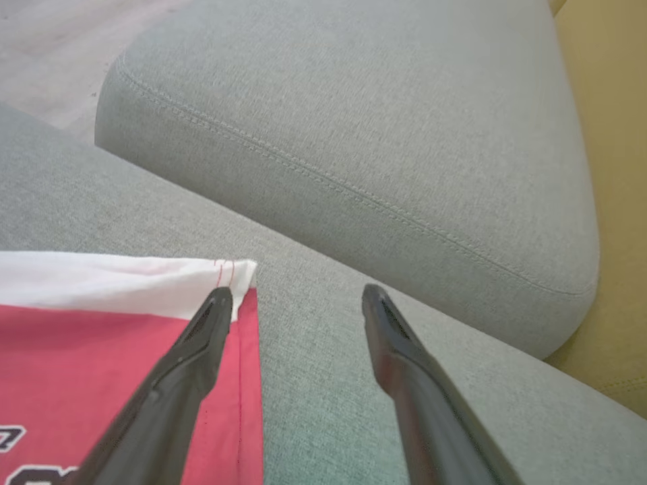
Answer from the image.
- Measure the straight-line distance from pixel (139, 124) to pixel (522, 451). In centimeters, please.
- Roughly 38.8 cm
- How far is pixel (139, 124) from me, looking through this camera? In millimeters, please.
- Roughly 313 mm
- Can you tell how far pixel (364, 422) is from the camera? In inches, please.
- Roughly 6.0 in
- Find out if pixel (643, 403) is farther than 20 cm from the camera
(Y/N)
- Y
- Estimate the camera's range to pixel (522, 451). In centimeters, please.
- Roughly 17.4 cm
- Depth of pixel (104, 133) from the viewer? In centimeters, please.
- Roughly 33.0 cm
